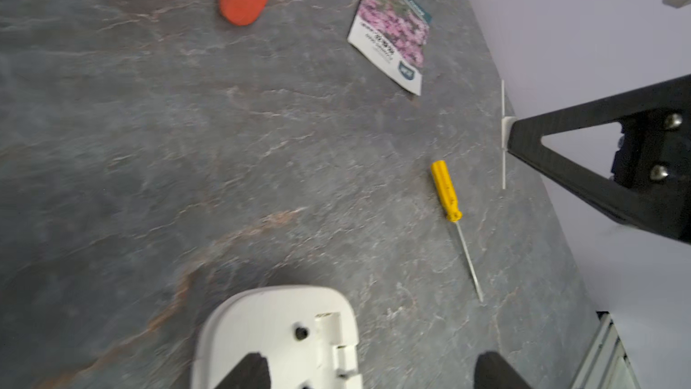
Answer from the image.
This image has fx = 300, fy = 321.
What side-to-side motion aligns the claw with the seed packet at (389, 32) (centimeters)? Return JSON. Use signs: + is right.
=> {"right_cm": 2.8}
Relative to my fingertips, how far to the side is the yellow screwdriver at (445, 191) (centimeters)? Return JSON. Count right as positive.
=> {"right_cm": 9.0}
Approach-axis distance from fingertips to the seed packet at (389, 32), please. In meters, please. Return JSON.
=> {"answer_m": 0.372}
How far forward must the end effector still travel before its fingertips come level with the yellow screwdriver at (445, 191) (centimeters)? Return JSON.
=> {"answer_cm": 25.1}
